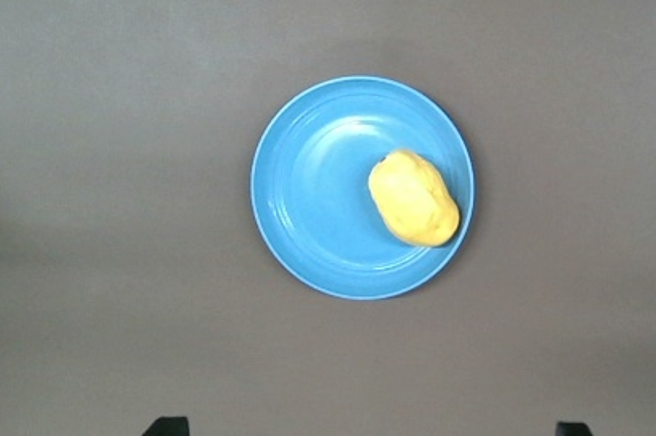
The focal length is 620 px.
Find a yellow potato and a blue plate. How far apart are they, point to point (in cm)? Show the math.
Yellow potato: at (413, 201), depth ≈ 52.1 cm
Blue plate: at (321, 225), depth ≈ 57.0 cm
Gap in the image plane ≈ 8.7 cm
Depth gap = 57.0 - 52.1 = 4.9 cm
Total distance = sqrt(gap in the image plane^2 + depth gap^2) = sqrt(8.7^2 + 4.9^2) = 10.0 cm
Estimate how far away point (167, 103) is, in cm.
57.9
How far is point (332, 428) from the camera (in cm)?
60.1
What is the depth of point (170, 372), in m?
0.609
